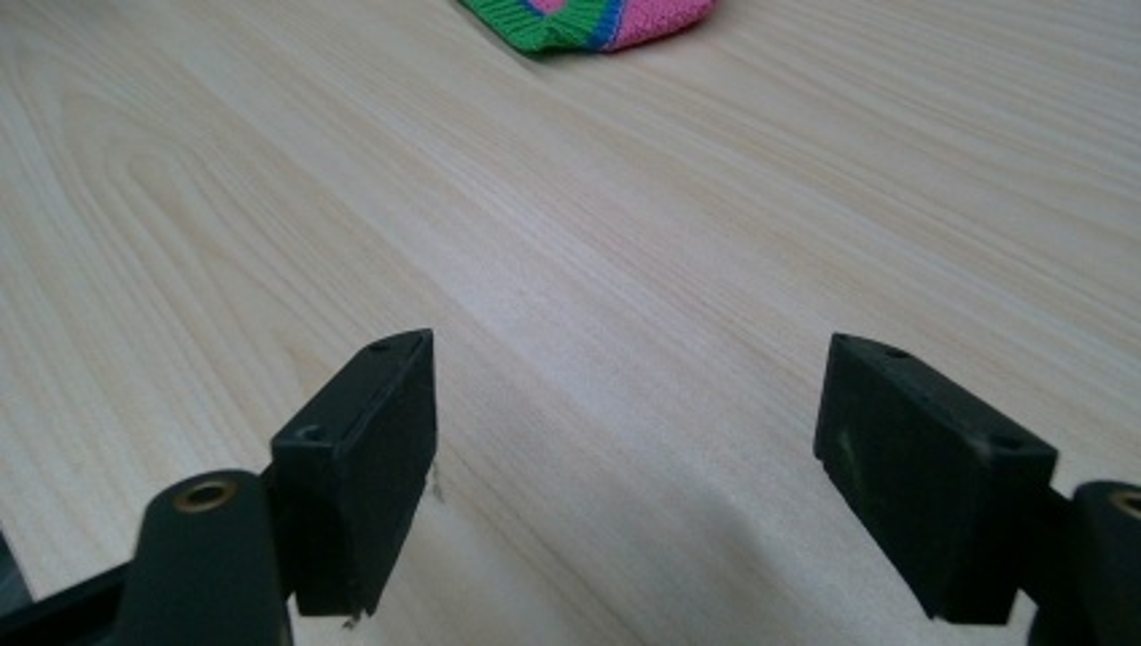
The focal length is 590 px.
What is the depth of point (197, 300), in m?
0.160
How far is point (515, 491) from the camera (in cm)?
12.9
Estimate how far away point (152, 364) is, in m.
0.149
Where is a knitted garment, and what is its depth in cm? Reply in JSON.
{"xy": [539, 33], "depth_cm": 21.6}
